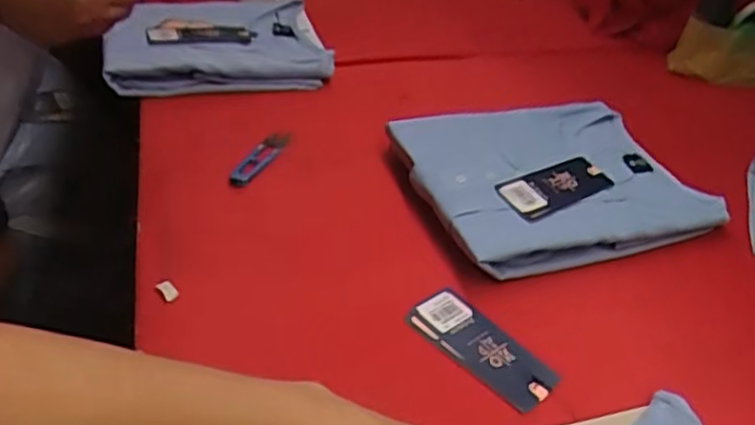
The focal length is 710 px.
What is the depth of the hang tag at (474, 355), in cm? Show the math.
Edges: (421, 301), (545, 399)
Real size ≈ 11.9 cm
Size in the image = √((545 − 421)² + (399 − 301)²) = 158 px
Distance from the camera = focal length × real size ÷ size in the image = 710 × 11.9 ÷ 158 = 53.5 cm
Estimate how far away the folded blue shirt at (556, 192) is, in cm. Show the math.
Edges: (387, 125), (728, 220)
Real size ≈ 33.7 cm
Size in the image = √((728 − 387)² + (220 − 125)²) = 354 px
Distance from the camera = focal length × real size ÷ size in the image = 710 × 33.7 ÷ 354 = 67.6 cm
